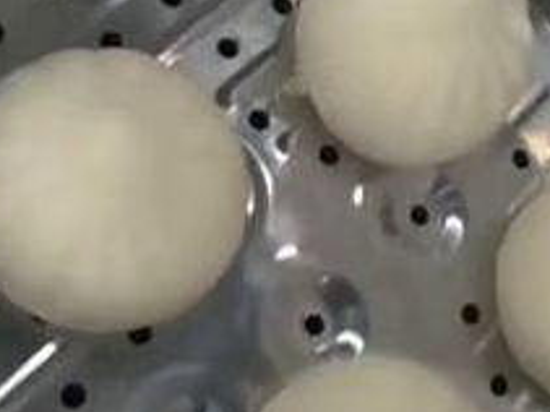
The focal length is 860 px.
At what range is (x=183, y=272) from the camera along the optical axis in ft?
0.72

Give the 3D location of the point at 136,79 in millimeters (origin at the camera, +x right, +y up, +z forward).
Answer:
(-34, 31, 222)

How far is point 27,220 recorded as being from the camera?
8.19 inches

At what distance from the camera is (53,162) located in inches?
8.19

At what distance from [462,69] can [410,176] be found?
0.05 meters

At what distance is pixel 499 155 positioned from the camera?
0.29 m

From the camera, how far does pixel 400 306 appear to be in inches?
10.44

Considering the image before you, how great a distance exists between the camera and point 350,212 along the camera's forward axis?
0.27 m

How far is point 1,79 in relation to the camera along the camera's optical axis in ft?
0.84

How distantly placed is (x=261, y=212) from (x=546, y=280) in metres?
0.09

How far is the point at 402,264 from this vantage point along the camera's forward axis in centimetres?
26.9

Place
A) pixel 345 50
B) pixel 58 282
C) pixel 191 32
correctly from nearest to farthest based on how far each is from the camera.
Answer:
pixel 58 282 → pixel 345 50 → pixel 191 32

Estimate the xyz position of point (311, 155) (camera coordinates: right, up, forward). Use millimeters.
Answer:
(12, 15, 273)

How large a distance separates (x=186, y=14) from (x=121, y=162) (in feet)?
0.27

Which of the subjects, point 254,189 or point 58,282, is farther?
point 254,189

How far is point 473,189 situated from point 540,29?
0.07m

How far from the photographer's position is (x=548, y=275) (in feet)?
0.81

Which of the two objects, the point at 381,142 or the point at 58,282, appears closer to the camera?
the point at 58,282

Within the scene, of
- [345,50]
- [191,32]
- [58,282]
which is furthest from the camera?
[191,32]

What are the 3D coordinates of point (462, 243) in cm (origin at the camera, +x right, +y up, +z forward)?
(6.1, -1.2, 27.5)

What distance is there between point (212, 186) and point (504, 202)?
0.357ft

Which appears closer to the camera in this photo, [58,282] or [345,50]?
[58,282]

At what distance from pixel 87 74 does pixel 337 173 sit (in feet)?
0.29
